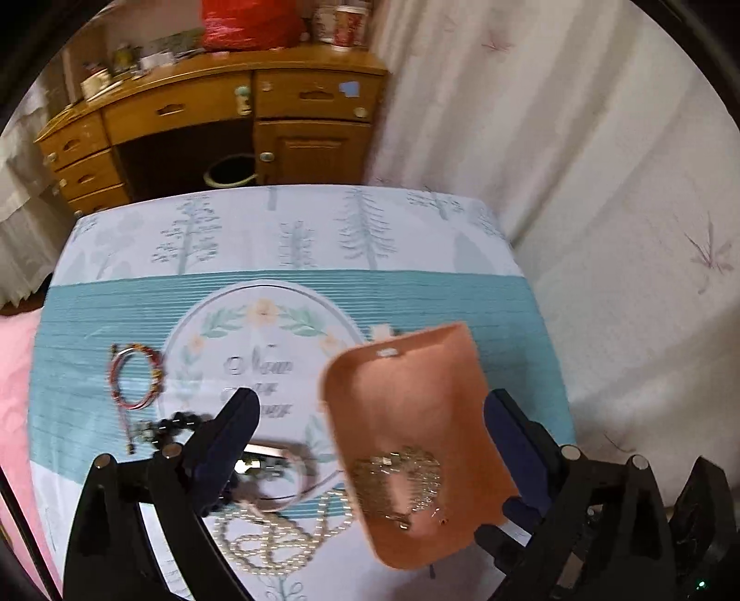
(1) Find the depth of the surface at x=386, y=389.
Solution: 24.1 centimetres.
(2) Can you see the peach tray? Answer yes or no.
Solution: Yes.
